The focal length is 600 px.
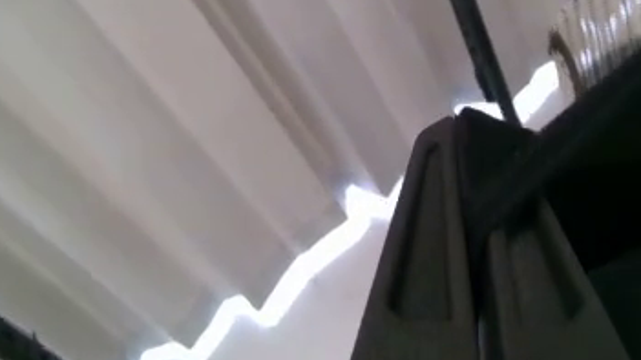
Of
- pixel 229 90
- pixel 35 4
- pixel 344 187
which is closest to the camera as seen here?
pixel 35 4

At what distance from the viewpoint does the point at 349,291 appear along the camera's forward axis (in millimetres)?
1372

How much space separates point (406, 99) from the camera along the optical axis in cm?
138.0

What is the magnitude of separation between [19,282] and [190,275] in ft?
1.048

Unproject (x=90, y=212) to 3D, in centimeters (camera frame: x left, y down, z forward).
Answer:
(43.6, 6.2, 122.3)

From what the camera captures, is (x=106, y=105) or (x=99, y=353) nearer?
(x=106, y=105)

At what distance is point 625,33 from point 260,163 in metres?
0.785

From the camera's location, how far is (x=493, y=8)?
1.372 m

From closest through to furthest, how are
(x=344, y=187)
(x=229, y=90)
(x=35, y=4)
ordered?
(x=35, y=4) → (x=229, y=90) → (x=344, y=187)

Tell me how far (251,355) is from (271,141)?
48.5cm

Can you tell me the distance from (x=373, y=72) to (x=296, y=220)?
38.3cm

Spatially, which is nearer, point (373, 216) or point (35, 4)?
point (35, 4)

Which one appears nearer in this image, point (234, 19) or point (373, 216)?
point (234, 19)

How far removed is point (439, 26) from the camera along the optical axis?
52.84 inches

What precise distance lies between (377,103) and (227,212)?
1.346ft

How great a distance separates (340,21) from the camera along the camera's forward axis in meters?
1.230

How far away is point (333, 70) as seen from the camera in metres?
1.272

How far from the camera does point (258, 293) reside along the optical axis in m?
1.404

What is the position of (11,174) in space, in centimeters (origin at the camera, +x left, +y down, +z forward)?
(53.8, -1.2, 113.7)

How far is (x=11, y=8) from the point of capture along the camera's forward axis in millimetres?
1009

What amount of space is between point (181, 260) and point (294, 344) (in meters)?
0.306

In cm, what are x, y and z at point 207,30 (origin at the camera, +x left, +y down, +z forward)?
(20.6, -28.0, 113.5)

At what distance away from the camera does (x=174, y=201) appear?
125.5 centimetres
